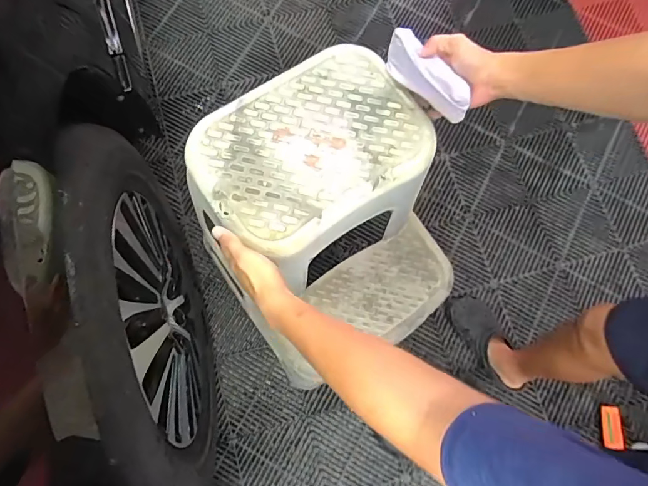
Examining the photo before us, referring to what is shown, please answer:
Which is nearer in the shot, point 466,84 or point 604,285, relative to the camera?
point 466,84

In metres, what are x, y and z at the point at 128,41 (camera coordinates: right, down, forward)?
(-0.607, -0.622, 1.239)

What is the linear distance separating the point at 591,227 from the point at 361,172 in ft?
3.327

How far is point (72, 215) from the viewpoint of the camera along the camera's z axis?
47.1cm

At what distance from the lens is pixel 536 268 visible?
1.247 m

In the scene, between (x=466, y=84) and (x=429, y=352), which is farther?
(x=429, y=352)

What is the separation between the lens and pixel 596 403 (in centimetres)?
115.9

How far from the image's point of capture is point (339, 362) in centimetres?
36.9

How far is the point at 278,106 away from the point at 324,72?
0.087 meters

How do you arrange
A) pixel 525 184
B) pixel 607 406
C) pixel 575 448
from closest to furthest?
pixel 575 448 → pixel 607 406 → pixel 525 184

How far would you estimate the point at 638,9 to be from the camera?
1482 millimetres

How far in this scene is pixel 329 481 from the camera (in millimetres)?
1074

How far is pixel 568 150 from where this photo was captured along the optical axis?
1.338 meters

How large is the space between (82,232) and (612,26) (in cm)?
172.5

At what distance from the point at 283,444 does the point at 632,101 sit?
3.349 ft

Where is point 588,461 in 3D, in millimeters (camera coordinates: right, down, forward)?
(140, 117, 235)

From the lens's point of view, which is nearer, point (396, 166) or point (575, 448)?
point (575, 448)

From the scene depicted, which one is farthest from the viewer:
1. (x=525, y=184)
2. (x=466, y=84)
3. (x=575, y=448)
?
(x=525, y=184)

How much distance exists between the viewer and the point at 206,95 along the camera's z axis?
1298 mm

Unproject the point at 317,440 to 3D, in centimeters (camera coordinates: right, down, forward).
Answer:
(-2.1, 51.7, 109.3)

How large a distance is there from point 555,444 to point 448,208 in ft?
3.481

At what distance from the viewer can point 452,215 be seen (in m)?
1.255

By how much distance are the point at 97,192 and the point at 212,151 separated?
0.537 ft
